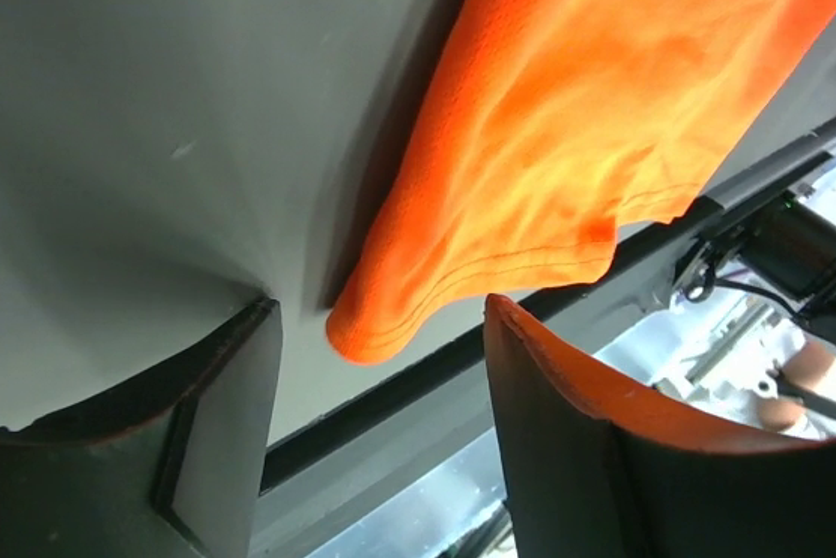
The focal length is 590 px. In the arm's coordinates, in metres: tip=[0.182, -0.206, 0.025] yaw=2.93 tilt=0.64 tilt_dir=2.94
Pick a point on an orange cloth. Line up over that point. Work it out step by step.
Orange cloth: pixel (641, 11)
Spot straight below the gripper: (374, 303)
Offset right in the picture ≈ 0.083 m
Offset up in the picture ≈ 0.051 m
Picture right, in the arm's axes = (cos(yaw), sin(yaw)) = (cos(2.93), sin(2.93)) = (-0.978, 0.210)
Picture up, in the arm's axes = (-sin(yaw), cos(yaw)) = (-0.210, -0.978)
Move = offset right · picture right + offset up · picture up = 0.083 · (-0.978, 0.210) + 0.051 · (-0.210, -0.978) = (-0.092, -0.032) m
Goal = tip + move = (0.182, -0.206) + (-0.092, -0.032) = (0.090, -0.238) m
Distance to move = √((-0.092)² + (-0.032)²) = 0.097 m
Lined up before the move (within 0.02 m)? 0.097 ≥ 0.02, so no
